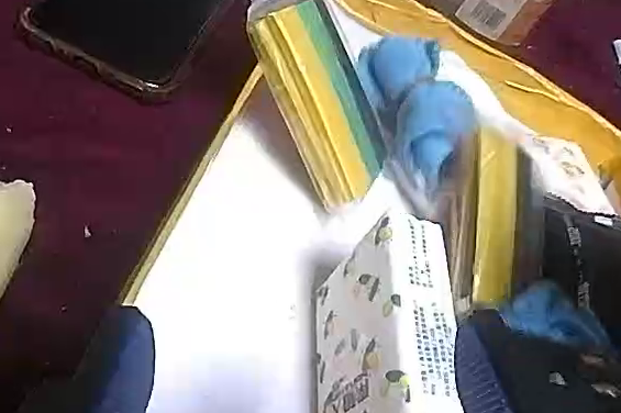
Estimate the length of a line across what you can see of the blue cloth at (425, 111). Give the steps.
Real size ≈ 4.0 cm
Opposite edges: (388, 129), (464, 93)
Size in pixels = √((464 - 388)² + (129 - 93)²) = 84 px
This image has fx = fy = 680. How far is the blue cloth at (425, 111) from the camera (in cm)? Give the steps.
Distance from the camera = focal length × real size / size in pixels = 680 × 4.0 / 84 = 32.4 cm
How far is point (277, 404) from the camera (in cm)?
20.9
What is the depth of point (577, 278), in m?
0.276
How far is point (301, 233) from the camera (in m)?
0.266
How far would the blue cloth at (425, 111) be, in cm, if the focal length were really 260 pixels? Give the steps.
Distance from the camera = focal length × real size / size in pixels = 260 × 4.0 / 84 = 12.4 cm
